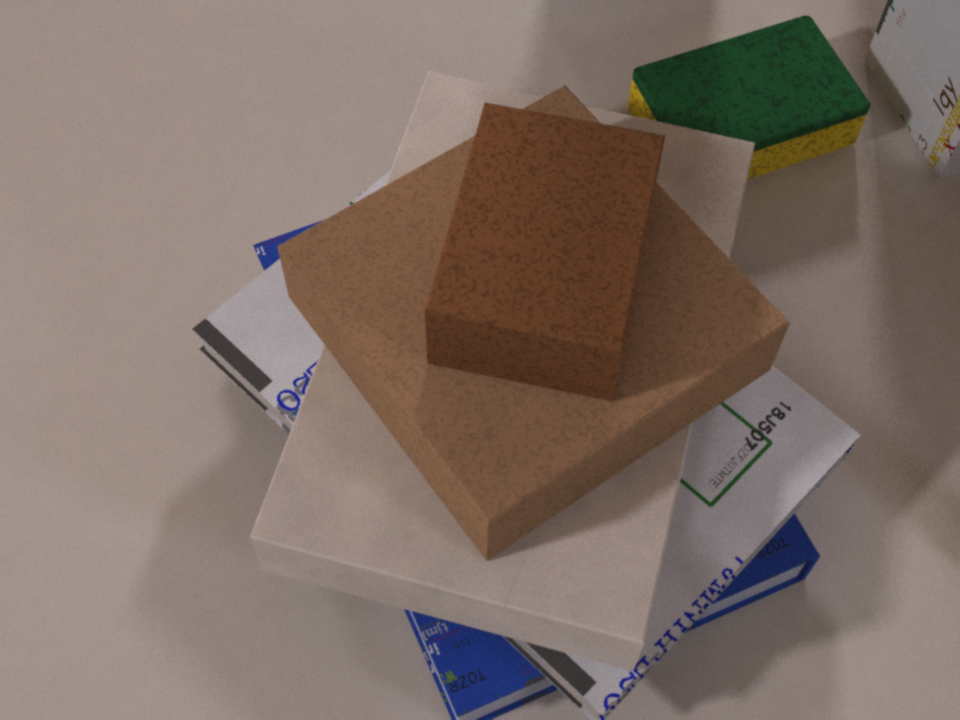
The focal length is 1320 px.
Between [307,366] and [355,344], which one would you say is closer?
[355,344]

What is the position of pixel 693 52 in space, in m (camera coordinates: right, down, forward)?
(0.091, -0.131, 0.565)

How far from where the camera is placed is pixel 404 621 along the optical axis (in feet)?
1.55

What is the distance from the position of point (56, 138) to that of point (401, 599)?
0.913 feet

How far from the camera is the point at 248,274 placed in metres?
0.54

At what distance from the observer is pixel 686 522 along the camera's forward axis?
0.45 meters

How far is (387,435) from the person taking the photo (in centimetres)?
42.7

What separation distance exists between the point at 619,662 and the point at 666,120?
23.6 cm

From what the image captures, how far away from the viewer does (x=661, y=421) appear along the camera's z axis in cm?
40.7

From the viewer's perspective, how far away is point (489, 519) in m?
0.38

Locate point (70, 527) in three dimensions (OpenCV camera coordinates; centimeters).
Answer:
(-15.1, 6.2, 48.8)

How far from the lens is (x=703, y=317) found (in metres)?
0.41

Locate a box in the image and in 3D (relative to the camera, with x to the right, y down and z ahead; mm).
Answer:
(543, 251), at (18, -31, 384)

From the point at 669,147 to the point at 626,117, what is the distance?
0.80 inches

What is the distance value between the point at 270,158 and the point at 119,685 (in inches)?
9.07

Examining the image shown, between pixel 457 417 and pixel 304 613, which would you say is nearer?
pixel 457 417

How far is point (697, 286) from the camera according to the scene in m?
0.42

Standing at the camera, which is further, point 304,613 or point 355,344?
point 304,613
